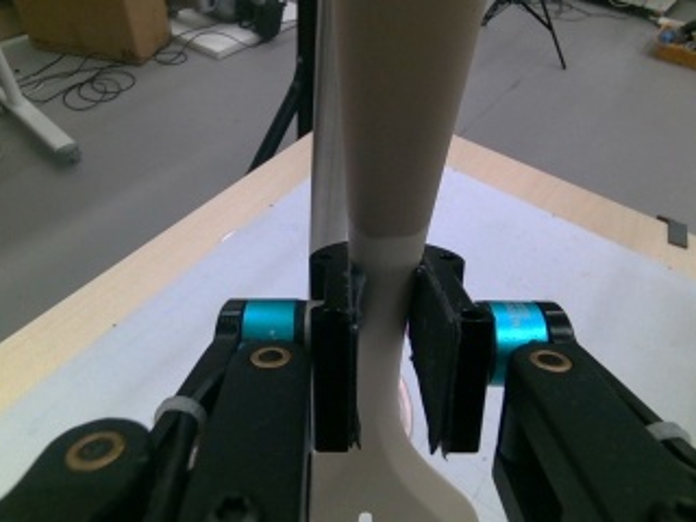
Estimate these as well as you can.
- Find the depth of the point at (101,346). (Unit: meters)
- 0.38 m.
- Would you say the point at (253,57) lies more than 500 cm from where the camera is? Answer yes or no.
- No.
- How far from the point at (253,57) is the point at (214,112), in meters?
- 0.49 m.
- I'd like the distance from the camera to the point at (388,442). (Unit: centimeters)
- 14 cm.
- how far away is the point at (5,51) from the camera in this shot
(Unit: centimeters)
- 201 cm.
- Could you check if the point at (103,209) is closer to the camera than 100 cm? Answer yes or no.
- No.
